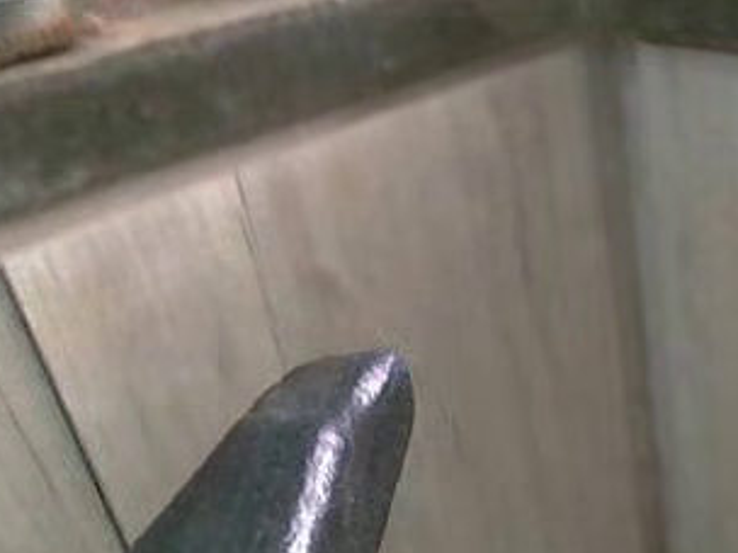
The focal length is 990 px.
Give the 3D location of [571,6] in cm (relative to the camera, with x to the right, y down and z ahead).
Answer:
(16.1, -21.6, 78.0)

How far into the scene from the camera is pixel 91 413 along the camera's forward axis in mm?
658

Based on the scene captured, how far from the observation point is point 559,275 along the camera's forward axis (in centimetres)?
84.7

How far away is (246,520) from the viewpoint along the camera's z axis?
7.1 cm

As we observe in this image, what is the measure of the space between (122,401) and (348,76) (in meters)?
0.260

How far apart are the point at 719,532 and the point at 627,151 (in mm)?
407

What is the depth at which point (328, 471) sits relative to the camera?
0.076 metres

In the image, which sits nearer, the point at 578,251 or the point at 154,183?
the point at 154,183

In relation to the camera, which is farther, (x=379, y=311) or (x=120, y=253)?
(x=379, y=311)

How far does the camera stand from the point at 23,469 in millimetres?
648

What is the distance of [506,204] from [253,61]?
9.60 inches

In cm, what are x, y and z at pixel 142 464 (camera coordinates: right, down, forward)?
(-14.6, 12.4, 68.5)

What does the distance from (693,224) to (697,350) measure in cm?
13.0

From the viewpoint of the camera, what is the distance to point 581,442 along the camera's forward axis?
922mm

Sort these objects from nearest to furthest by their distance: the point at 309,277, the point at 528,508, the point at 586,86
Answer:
the point at 309,277 < the point at 586,86 < the point at 528,508

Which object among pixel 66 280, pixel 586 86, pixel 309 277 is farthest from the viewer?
pixel 586 86

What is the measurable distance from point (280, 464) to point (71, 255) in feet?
1.880

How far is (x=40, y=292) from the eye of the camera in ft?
2.039

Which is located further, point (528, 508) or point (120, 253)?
point (528, 508)

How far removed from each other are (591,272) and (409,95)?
257 mm

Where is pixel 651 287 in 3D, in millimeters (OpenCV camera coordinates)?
(259, 10, 886)

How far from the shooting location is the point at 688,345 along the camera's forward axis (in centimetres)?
87.9

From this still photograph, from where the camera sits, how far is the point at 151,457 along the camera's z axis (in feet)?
2.254
